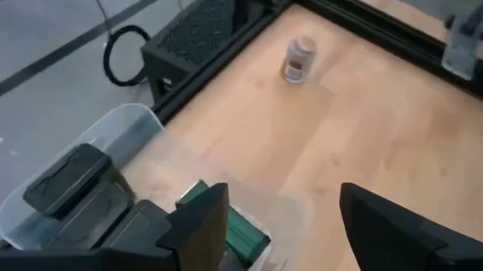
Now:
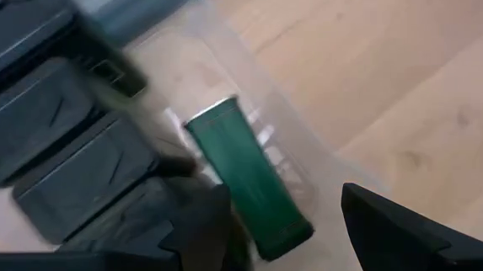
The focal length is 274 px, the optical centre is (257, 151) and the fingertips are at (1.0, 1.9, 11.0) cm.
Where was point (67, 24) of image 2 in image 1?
[106, 163]
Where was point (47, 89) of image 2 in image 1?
[100, 198]
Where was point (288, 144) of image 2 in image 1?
[242, 202]
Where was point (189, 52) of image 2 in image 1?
[159, 169]
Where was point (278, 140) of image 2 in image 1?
[234, 201]
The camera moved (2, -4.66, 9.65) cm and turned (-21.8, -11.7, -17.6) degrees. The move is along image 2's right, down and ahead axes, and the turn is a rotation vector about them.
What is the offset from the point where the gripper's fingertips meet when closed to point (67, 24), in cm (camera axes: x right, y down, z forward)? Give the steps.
Match in image 1: (106, 163)
Lens distortion: small
With the camera's turn undone = (106, 163) rotated by (21.8, 11.7, 17.6) degrees = (182, 21)
Disparity in x = 182 - 67 = 115 px
Pixels from centre = 182 - 257 = -75 px
Depth = (focal length * move right - pixels from centre * move ahead) / disparity = (274 * 2 - (-75) * 9.65) / 115 = (548 - (-723.75)) / 115 = 1271.75 / 115 = 11.1 cm
Right of the camera = (x - centre x) * depth / focal length = (67 - 257) * 11.1 / 274 = -7.7 cm
Down from the camera = (y - centre y) * depth / focal length = (24 - 151) * 11.1 / 274 = -5.1 cm
Offset = (right, down, depth) - fingertips = (-7.7, -5.1, 11.1) - (1.0, 1.9, 11.0) = (-8.7, -7.0, 0.1) cm
Between the fingers? no
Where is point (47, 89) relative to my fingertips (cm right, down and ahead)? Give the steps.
Match in image 1: (100, 198)
Lens distortion: small
With the camera's turn undone = (100, 198) rotated by (21.8, 11.7, 17.6) degrees = (172, 55)
Disparity in x = 172 - 47 = 125 px
Pixels from centre = 172 - 257 = -85 px
Depth = (focal length * move right - pixels from centre * move ahead) / disparity = (274 * 2 - (-85) * 9.65) / 125 = (548 - (-820.25)) / 125 = 1368.25 / 125 = 10.9 cm
Right of the camera = (x - centre x) * depth / focal length = (47 - 257) * 10.9 / 274 = -8.4 cm
Down from the camera = (y - centre y) * depth / focal length = (89 - 151) * 10.9 / 274 = -2.5 cm
Offset = (right, down, depth) - fingertips = (-8.4, -2.5, 10.9) - (1.0, 1.9, 11.0) = (-9.4, -4.4, -0.1) cm
Between the fingers? no
